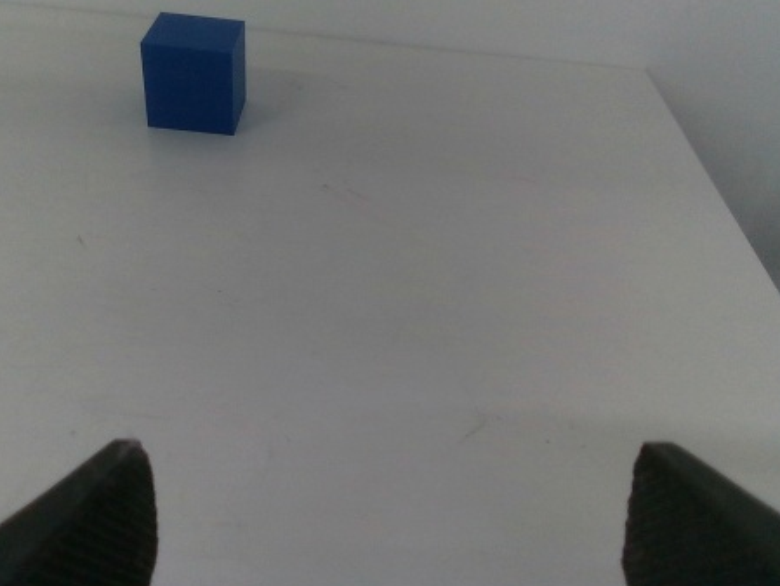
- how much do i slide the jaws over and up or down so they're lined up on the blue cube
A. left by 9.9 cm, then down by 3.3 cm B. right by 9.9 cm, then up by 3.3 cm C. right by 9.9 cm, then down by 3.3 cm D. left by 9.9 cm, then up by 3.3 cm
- D
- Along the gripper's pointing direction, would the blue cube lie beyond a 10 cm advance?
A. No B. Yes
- B
